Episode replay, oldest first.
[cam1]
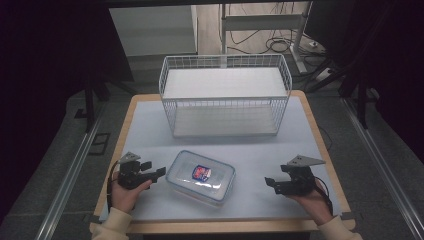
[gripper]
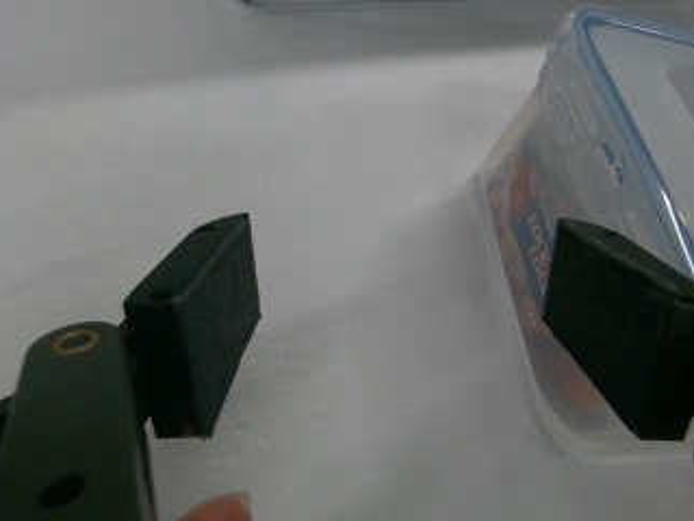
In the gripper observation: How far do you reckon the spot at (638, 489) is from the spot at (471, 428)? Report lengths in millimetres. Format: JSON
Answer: {"result_mm": 57}
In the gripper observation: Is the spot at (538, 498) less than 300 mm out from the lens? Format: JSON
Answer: {"result": true}
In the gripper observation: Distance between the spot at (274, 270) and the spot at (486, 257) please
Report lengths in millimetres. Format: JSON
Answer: {"result_mm": 76}
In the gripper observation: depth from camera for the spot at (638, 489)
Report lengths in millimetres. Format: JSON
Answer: {"result_mm": 136}
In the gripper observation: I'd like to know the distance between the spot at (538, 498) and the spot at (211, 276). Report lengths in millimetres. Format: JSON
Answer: {"result_mm": 109}
